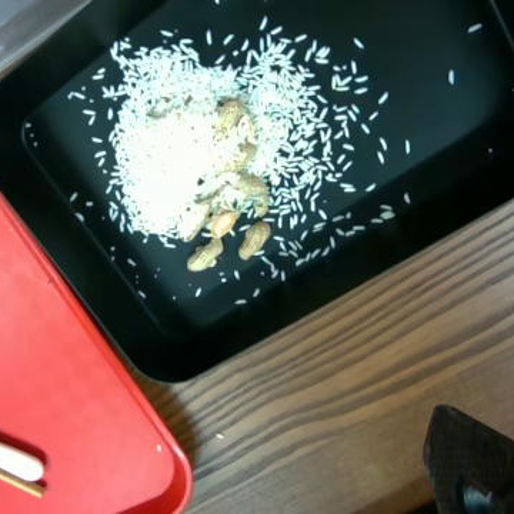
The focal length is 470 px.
In this picture, the black tray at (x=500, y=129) is left of the gripper or right? Right.
Which way in the onboard image, up or down, gets the tool pointing at the black tray? Up.
How far does the hand need to go straight ahead to be even with the black tray in m? 0.182 metres.
